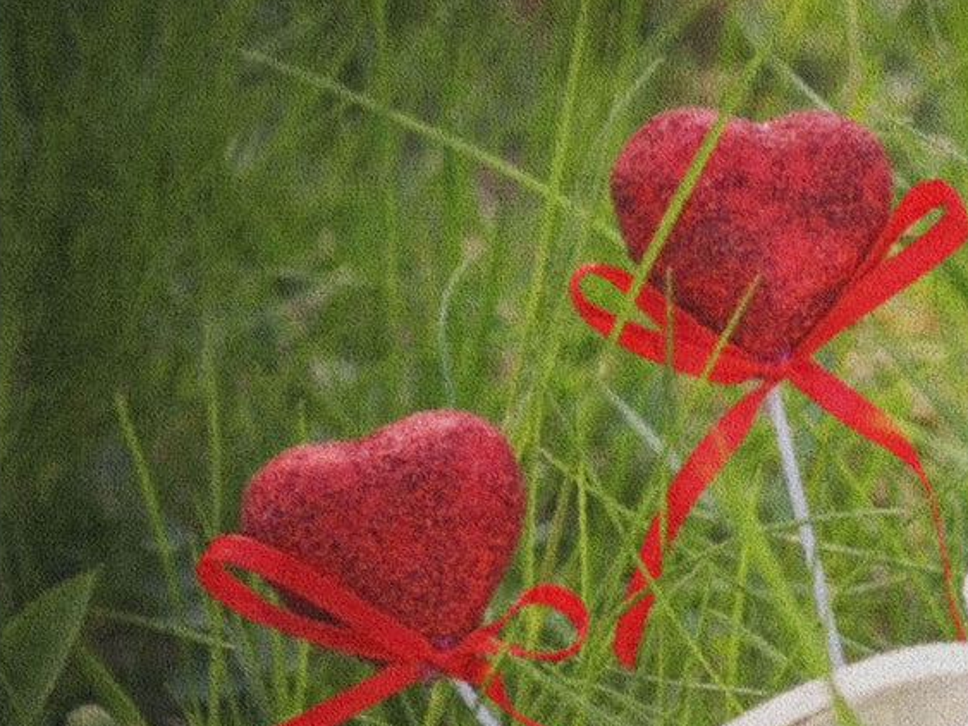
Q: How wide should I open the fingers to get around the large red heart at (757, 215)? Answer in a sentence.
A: The width across the large red heart at (757, 215) works out to 4.4 cm.
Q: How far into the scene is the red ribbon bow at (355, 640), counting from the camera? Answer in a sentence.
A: The camera sees the red ribbon bow at (355, 640) at a depth of 42.6 cm.
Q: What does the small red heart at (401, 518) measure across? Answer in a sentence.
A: For the small red heart at (401, 518), the width is 4.4 cm.
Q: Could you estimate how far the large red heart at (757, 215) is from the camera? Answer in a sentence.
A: The distance between the lens and the large red heart at (757, 215) is 43.1 cm.
